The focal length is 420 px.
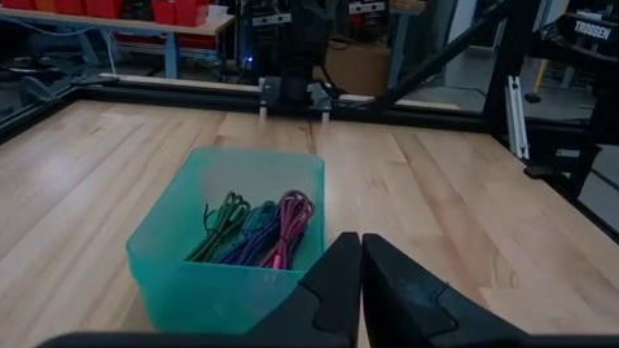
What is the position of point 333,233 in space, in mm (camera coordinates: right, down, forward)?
(24, 60, 420)

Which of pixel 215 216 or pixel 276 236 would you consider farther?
pixel 215 216

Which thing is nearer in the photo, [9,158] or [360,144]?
[9,158]

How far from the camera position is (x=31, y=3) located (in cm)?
209.8

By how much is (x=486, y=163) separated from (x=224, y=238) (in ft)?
1.450

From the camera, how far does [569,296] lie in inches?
14.13

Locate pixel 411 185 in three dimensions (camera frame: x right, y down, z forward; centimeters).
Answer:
(13.2, 1.5, 53.8)

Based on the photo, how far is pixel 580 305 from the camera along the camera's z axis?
349mm

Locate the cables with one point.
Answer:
(250,230)

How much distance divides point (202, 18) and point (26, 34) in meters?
1.945

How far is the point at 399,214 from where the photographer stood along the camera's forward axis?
18.42 inches

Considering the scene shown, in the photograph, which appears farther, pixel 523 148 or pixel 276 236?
pixel 523 148

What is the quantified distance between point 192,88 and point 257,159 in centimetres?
43.7

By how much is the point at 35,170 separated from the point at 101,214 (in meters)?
0.134

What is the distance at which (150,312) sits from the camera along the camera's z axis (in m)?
0.278

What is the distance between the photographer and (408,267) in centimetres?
8.3

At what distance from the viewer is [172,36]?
2.329 metres

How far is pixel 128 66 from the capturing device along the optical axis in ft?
11.767
